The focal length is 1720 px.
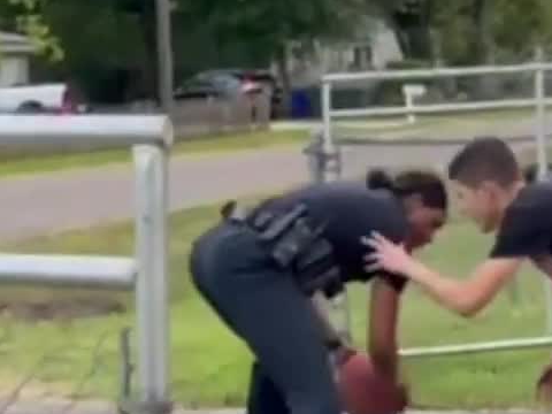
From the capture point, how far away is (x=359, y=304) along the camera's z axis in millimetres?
10878

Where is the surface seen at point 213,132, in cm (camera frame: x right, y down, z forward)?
(-154, -184, 4280)

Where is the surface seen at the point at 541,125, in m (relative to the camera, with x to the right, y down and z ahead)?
(1.45, -0.44, 9.32)

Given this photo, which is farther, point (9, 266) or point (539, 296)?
point (539, 296)

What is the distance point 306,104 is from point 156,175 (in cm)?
5018

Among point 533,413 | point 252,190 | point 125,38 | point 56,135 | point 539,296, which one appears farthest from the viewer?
point 125,38

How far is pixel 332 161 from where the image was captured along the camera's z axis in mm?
8877

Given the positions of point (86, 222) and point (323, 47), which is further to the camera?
point (323, 47)

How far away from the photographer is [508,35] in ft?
204

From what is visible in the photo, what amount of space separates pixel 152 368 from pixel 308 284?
201cm

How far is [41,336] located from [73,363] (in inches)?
48.5

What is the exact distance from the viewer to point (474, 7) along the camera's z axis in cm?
6046

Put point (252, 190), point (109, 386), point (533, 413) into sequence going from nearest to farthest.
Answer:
point (109, 386), point (533, 413), point (252, 190)

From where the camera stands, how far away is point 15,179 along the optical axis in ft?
88.1

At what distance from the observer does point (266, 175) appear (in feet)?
87.3

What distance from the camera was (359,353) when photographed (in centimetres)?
623

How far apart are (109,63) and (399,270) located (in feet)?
166

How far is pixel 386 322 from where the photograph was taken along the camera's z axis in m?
5.67

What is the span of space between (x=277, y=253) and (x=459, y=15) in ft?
183

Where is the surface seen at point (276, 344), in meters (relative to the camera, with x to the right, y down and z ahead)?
(0.00, 0.40, 5.10)

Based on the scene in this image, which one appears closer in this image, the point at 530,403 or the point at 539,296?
the point at 530,403

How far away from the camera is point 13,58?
55861 mm

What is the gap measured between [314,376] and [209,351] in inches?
187
